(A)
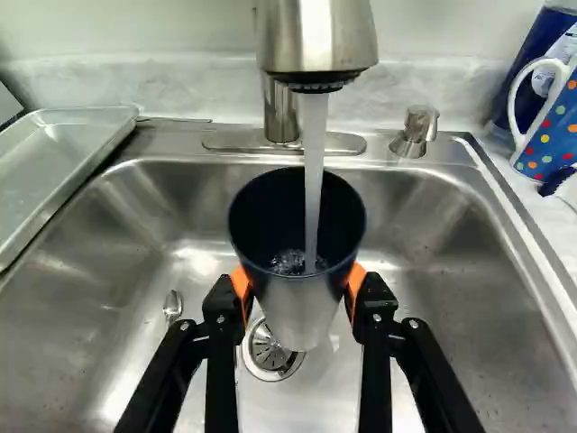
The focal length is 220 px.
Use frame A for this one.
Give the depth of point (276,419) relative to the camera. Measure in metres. 0.314
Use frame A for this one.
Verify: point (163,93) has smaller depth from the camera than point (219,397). no
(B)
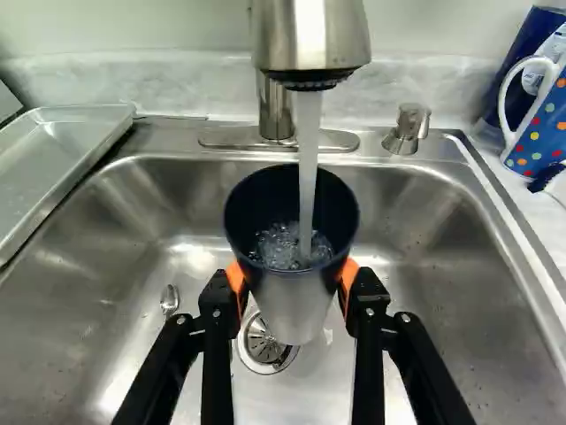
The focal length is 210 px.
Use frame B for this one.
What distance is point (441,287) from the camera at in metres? 0.320
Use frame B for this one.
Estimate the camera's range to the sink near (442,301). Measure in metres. 0.313
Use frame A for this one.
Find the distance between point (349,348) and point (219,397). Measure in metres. 0.336
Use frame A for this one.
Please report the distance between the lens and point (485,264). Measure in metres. 0.261
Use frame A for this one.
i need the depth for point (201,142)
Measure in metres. 0.351
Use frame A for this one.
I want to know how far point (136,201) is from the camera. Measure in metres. 0.352
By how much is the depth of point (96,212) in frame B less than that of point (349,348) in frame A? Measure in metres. 0.064
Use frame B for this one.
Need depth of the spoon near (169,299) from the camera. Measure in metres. 0.392
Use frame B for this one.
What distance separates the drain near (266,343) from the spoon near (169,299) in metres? 0.198
